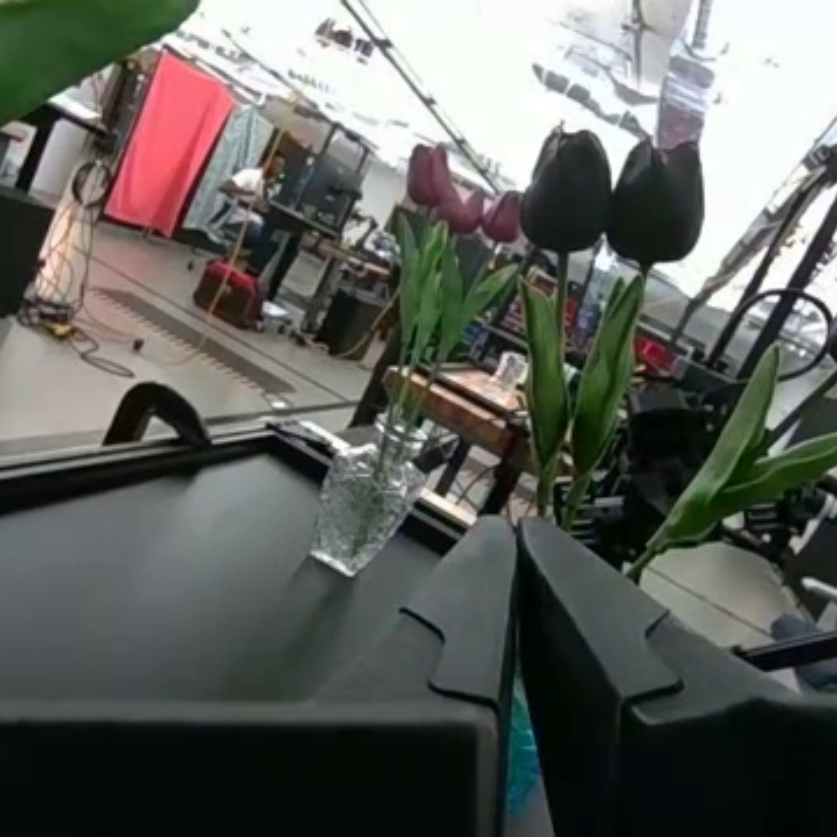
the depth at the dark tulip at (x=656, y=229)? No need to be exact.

29 cm.

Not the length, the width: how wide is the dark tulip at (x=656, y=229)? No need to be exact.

3 cm.

